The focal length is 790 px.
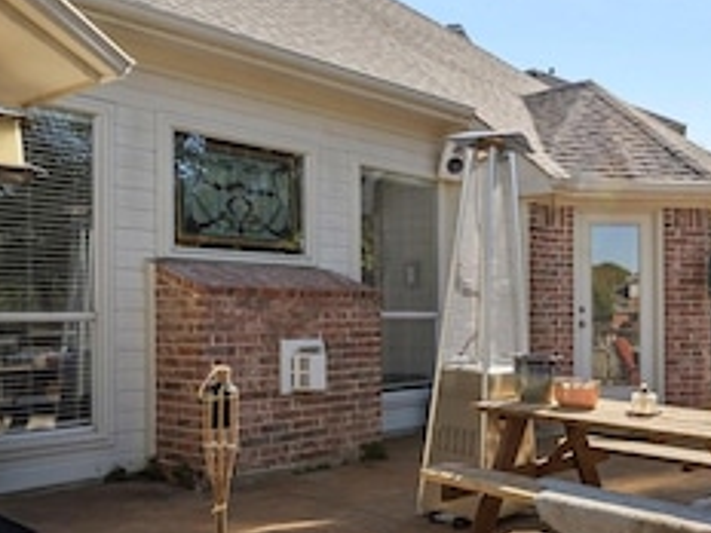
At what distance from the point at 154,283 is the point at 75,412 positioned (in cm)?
108

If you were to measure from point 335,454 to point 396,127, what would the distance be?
3302 mm

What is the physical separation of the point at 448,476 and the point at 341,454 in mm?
2561

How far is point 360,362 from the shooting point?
6987 mm

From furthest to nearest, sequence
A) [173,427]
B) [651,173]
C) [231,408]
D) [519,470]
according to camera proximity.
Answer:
1. [651,173]
2. [173,427]
3. [519,470]
4. [231,408]

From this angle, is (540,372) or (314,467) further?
(314,467)

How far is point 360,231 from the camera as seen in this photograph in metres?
7.83

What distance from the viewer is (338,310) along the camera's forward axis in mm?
6845

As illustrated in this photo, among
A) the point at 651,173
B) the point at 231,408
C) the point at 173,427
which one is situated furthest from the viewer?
the point at 651,173

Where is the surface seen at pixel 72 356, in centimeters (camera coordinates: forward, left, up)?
(636, 191, -68)

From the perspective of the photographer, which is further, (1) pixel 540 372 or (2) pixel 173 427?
(2) pixel 173 427

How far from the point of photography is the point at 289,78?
707 centimetres

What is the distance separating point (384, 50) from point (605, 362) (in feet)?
13.9

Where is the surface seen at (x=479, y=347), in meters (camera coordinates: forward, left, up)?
(4.88, -0.80, -0.51)

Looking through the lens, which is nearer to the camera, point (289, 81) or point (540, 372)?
point (540, 372)

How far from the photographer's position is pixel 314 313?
263 inches

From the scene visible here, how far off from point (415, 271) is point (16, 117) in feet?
16.7

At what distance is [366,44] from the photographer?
8.68 m

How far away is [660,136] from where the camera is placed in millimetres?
9750

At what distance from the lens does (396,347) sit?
8.60 metres

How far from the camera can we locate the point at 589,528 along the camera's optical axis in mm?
3288

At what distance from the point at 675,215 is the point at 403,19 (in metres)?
4.94

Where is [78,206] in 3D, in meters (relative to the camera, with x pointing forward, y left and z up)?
(6.41, 1.86, 0.40)
